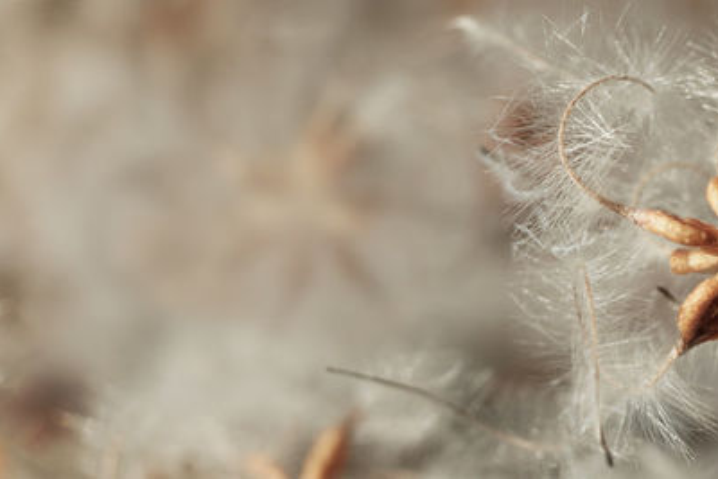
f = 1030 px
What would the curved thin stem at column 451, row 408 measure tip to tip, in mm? 11 millimeters.
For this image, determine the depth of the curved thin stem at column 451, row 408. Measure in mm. 49 millimeters.
